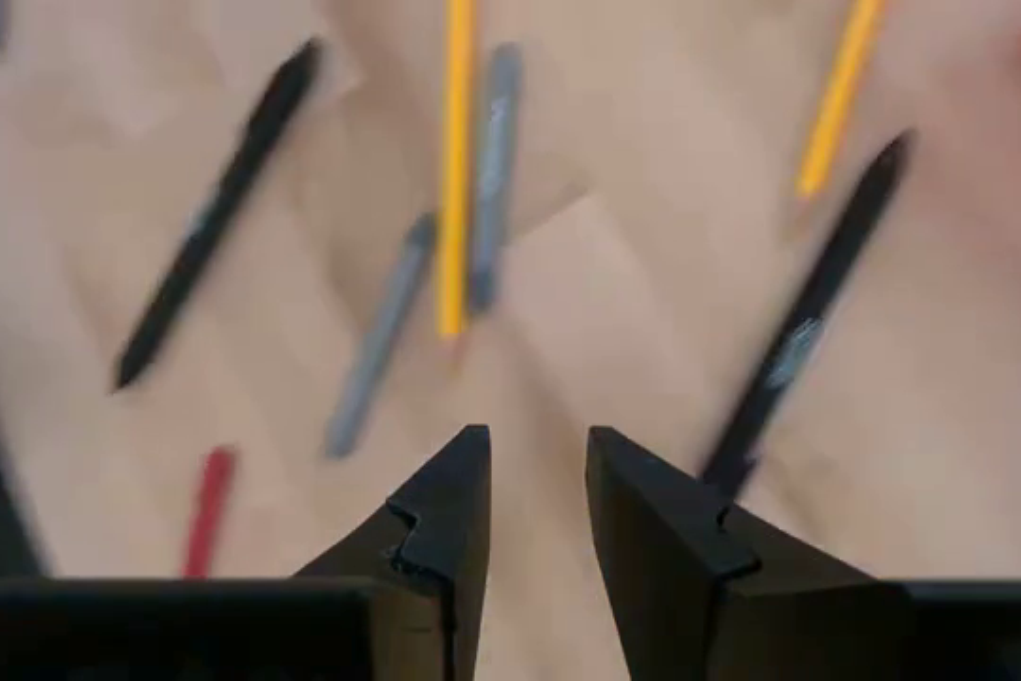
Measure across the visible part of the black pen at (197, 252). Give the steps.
Real size ≈ 14.1 cm
Opposite edges: (126, 384), (313, 40)
Apparent size = √((313 - 126)² + (384 - 40)²) = 392 px
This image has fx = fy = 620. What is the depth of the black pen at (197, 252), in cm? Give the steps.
Distance from the camera = focal length × real size / apparent size = 620 × 14.1 / 392 = 22.3 cm
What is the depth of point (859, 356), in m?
0.179
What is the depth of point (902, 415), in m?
0.176
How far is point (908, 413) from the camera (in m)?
0.176
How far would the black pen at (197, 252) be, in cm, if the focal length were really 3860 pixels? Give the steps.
Distance from the camera = focal length × real size / apparent size = 3860 × 14.1 / 392 = 138.8 cm
